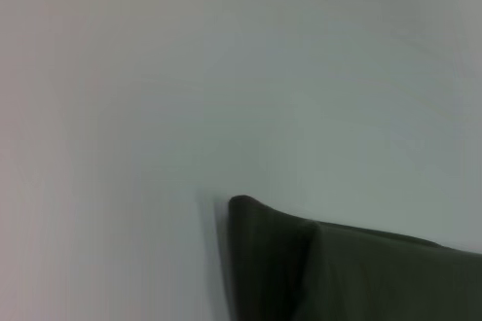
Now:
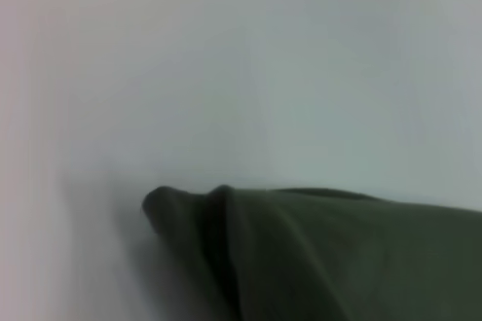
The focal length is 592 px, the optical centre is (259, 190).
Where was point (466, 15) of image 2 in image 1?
out of view
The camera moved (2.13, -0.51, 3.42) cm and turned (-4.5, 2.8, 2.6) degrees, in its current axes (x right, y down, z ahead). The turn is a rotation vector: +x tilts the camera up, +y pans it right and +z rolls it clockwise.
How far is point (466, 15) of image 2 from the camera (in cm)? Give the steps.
Same point in image 1: out of view, so can't triangulate
Depth ≈ 53.3 cm
